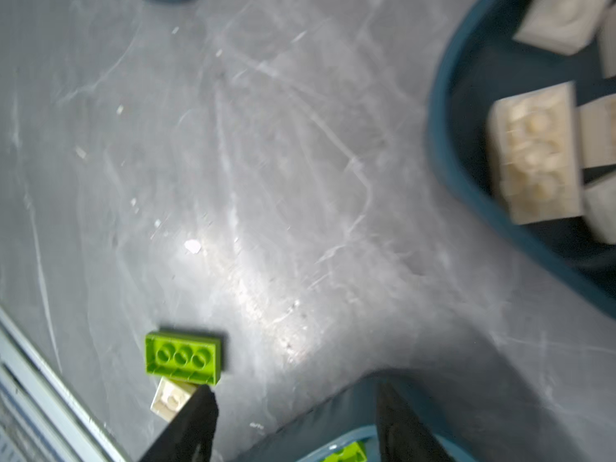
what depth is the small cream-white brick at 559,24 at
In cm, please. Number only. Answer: 15.0
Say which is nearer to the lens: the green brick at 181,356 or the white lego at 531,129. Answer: white lego
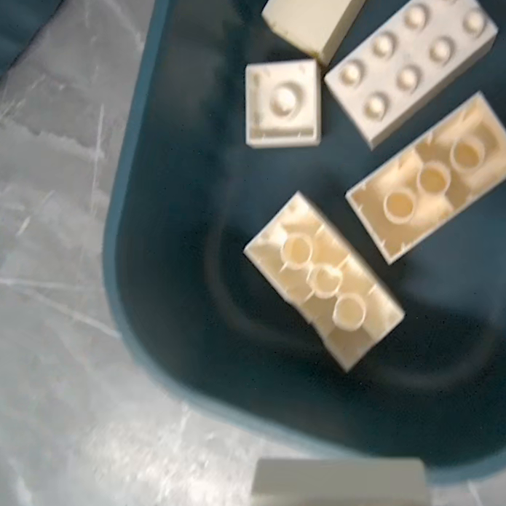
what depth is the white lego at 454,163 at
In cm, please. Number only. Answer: 19.2
